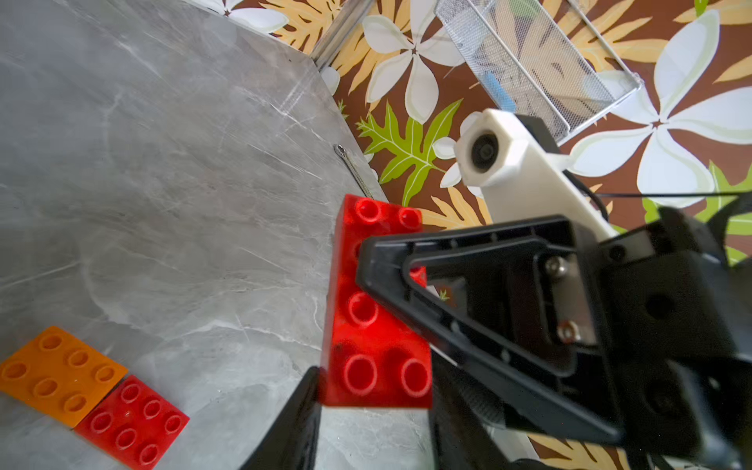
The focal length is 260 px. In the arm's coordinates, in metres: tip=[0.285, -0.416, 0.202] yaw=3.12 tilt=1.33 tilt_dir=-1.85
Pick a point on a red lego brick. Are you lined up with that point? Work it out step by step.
Red lego brick: pixel (134, 425)
Spot straight below the gripper: (374, 381)
Offset right in the picture ≈ -0.038 m
Offset up in the picture ≈ 0.001 m
Picture right, in the arm's axes = (cos(yaw), sin(yaw)) = (cos(3.12), sin(3.12)) = (-1.000, 0.022)
Picture up, in the arm's axes = (-sin(yaw), cos(yaw)) = (-0.022, -1.000)
Move = offset right * picture right + offset up * picture up = -0.038 * (-1.000, 0.022) + 0.001 * (-0.022, -1.000) = (0.038, -0.002) m
New position = tip + move = (0.285, -0.416) + (0.038, -0.002) = (0.323, -0.418) m
Distance to move = sqrt(0.038^2 + (-0.002)^2) = 0.038 m
Lined up (within 0.02 m)? 0.038 >= 0.02, so no
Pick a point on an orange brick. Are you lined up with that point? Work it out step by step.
Orange brick: pixel (66, 390)
Spot straight below the gripper: (374, 381)
Offset right in the picture ≈ -0.076 m
Offset up in the picture ≈ 0.012 m (as if seen from straight overhead; perspective puts the point's pixel below the landing spot)
Picture right, in the arm's axes = (cos(yaw), sin(yaw)) = (cos(3.12), sin(3.12)) = (-1.000, 0.022)
Picture up, in the arm's axes = (-sin(yaw), cos(yaw)) = (-0.022, -1.000)
Move = offset right * picture right + offset up * picture up = -0.076 * (-1.000, 0.022) + 0.012 * (-0.022, -1.000) = (0.076, -0.014) m
New position = tip + move = (0.285, -0.416) + (0.076, -0.014) = (0.361, -0.430) m
Distance to move = sqrt(0.076^2 + (-0.014)^2) = 0.077 m
Lined up (within 0.02 m)? 0.077 >= 0.02, so no
